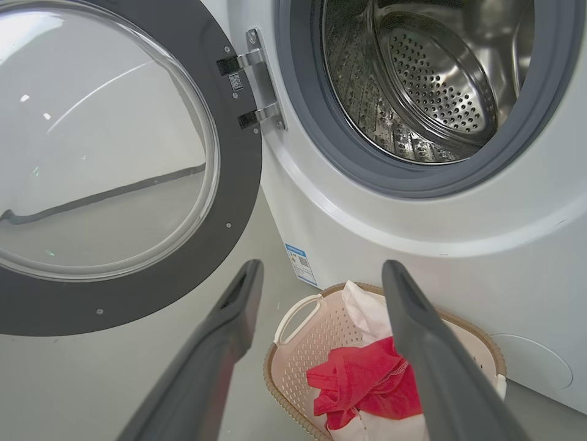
Q: Give the depth of the point at (100, 414) relative to the camera. Reply in plain English.
A: From the look of it, the point at (100, 414) is 0.607 meters from the camera.
Q: what is distance of the drum seen at (442, 92) to the camera
Reply in plain English.
A: From where the picture was taken, the drum seen at (442, 92) is about 0.653 meters away.
Q: Where along the depth axis is the point at (490, 33), counting from the camera? Reply in plain English.
A: The distance between the lens and the point at (490, 33) is 0.540 meters.
